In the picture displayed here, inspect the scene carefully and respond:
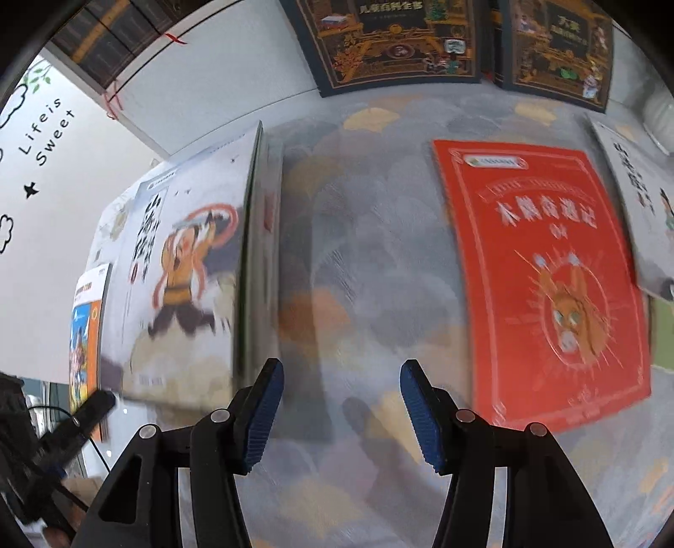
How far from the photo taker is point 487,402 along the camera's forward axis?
5.02 inches

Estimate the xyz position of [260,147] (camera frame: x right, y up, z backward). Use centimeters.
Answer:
(-6.4, 11.9, -17.6)

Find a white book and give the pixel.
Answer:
(644, 215)

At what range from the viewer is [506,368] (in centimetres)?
12.8

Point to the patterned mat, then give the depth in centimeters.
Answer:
[357,274], 17.4 centimeters

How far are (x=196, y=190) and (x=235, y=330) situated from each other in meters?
0.132

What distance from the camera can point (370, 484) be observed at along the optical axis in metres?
0.137

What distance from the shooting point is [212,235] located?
0.153 meters

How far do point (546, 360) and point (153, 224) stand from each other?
1.059ft

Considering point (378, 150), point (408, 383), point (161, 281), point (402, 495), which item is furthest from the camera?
point (378, 150)

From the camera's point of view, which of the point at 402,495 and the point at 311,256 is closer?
the point at 402,495

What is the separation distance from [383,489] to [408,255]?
0.519 ft

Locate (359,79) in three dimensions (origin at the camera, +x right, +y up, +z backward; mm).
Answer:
(22, 252, -222)

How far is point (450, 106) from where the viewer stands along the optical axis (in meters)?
0.198

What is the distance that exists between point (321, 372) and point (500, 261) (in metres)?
0.137

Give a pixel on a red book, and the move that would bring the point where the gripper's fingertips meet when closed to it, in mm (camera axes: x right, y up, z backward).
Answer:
(544, 278), offset (133, 49, -2)

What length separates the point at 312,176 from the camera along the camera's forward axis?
211 mm

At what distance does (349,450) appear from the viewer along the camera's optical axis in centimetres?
14.7

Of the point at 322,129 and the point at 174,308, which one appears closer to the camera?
the point at 174,308

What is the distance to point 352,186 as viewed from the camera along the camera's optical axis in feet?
0.643
